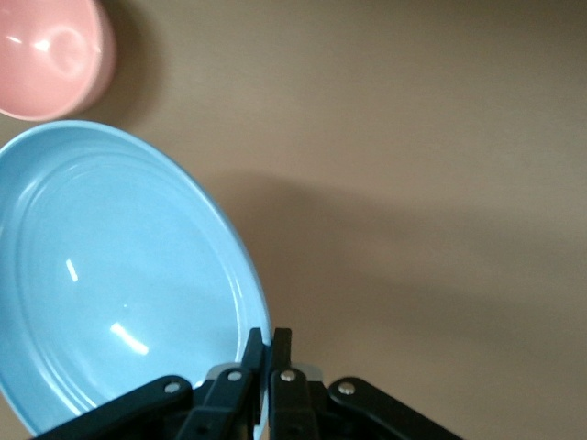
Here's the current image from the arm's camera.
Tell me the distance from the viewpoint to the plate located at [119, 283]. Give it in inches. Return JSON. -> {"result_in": 8.0}
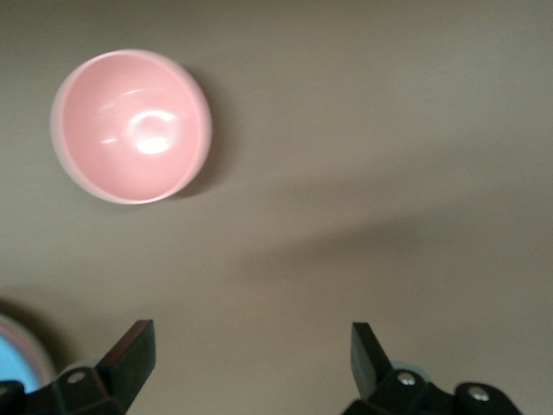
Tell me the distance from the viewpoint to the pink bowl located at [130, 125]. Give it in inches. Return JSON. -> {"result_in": 13.4}
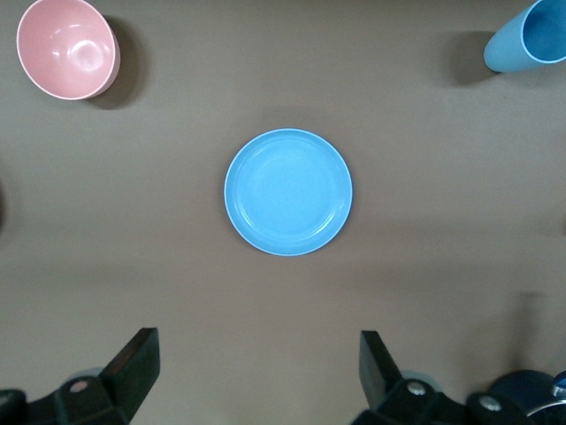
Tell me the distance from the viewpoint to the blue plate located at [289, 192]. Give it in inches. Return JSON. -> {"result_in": 21.6}
